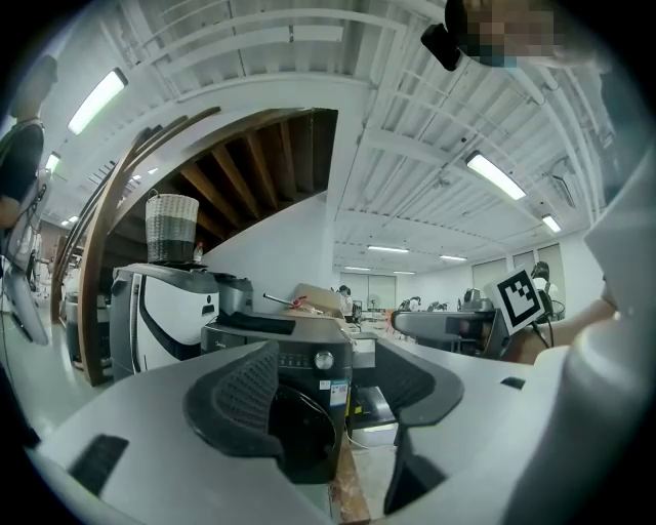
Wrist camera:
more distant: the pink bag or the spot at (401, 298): Pink bag not found
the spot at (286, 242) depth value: 2.05 metres
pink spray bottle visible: No
